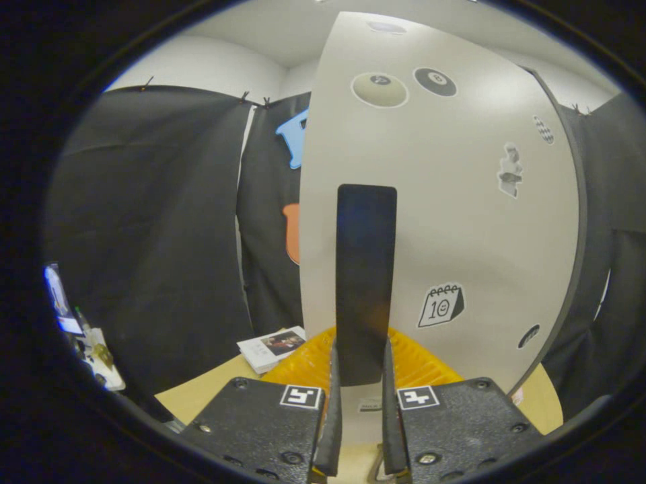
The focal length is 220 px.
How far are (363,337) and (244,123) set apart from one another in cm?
128.9

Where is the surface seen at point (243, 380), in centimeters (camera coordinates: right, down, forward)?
(-3.5, 6.2, 6.7)

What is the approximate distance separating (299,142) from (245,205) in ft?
1.451

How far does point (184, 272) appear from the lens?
87.4 cm

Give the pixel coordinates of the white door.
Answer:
(461, 202)

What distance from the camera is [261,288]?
1090 millimetres

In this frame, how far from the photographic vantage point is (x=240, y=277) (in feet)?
3.635

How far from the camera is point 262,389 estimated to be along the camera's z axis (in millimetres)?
63

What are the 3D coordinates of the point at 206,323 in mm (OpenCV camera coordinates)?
(-614, 451, 939)

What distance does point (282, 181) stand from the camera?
0.988 m

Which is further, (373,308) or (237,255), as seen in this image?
(237,255)

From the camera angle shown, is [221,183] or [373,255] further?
[221,183]

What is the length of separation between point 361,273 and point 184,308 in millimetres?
1082

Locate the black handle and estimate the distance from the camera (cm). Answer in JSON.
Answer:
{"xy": [365, 281], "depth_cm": 10.6}

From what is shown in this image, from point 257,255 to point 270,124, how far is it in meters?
0.803

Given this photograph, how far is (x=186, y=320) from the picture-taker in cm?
86.3

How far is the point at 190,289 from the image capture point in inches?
35.09

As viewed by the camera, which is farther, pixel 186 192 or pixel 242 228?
pixel 242 228

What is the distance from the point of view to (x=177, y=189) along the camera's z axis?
2.685 feet
